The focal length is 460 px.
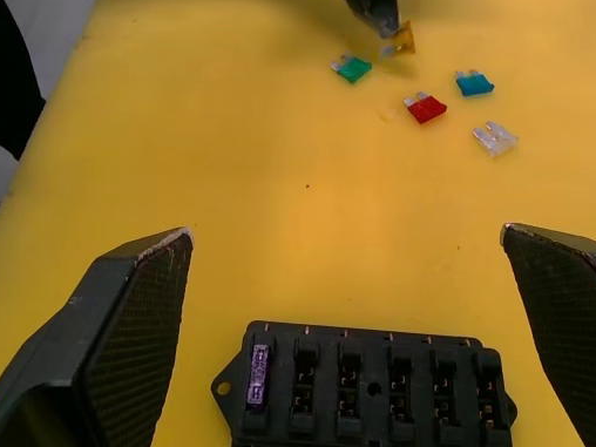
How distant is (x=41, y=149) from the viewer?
232mm

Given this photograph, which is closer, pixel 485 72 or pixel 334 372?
pixel 334 372

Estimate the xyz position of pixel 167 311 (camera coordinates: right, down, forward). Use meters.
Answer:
(-0.025, 0.017, 0.088)

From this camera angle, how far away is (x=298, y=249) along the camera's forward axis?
203mm

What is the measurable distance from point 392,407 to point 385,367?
1.2cm

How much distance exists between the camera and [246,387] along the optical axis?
0.491 feet

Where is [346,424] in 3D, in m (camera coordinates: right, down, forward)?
(0.015, 0.061, 0.142)

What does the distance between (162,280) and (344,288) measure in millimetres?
120

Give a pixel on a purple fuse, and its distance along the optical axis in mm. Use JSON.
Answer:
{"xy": [258, 374], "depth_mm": 148}

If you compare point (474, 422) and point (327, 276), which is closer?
point (474, 422)

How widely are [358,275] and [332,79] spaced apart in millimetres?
117

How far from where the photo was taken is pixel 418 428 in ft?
0.481

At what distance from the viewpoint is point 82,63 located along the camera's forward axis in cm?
26.1

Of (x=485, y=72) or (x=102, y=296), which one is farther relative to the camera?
(x=485, y=72)

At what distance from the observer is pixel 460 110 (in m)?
0.248

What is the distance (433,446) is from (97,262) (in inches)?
4.74

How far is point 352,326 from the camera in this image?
18.8 cm

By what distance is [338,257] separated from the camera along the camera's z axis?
0.664 ft
